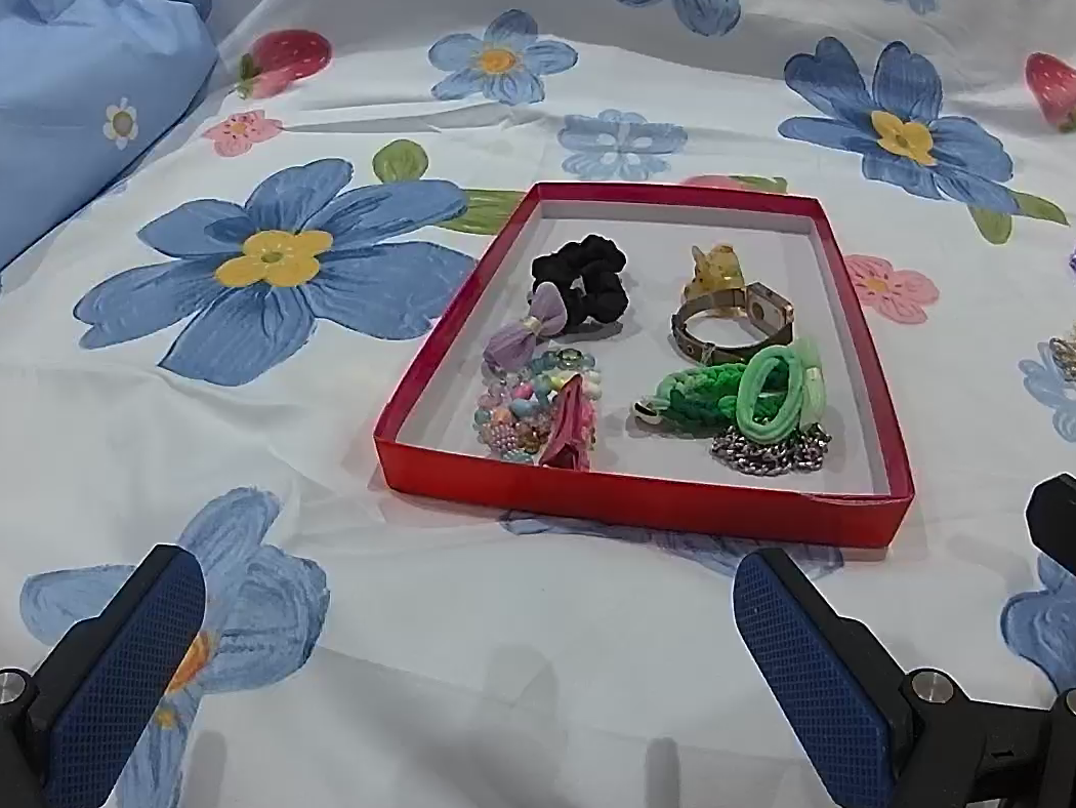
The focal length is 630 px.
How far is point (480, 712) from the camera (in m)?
0.138
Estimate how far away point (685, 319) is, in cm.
33.1
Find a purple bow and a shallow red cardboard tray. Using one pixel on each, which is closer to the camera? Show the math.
Purple bow: pixel (507, 351), depth ~ 30.6 cm
Shallow red cardboard tray: pixel (769, 509), depth ~ 20.0 cm
Compare the depths: 20.0 < 30.6
Closer to the camera: shallow red cardboard tray
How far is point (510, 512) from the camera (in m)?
0.237
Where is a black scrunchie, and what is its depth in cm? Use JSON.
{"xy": [592, 263], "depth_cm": 36.3}
